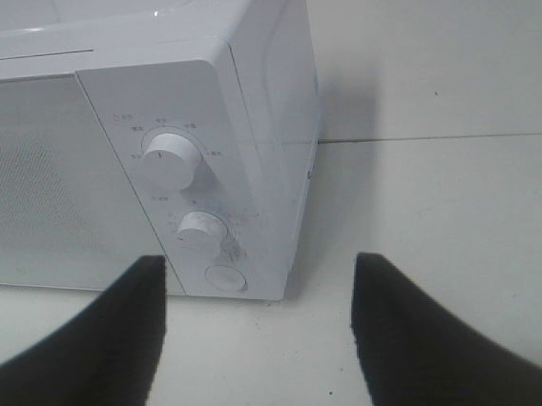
Q1. In this image, how far are the gripper's fingertips from the timer knob at pixel x=170, y=158 in millimetres? No need to be exact.
A1. 196 millimeters.

Q2. In this image, how far are the gripper's fingertips from the microwave at pixel x=136, y=106 in millimetres? No need to be exact.
A2. 209 millimeters.

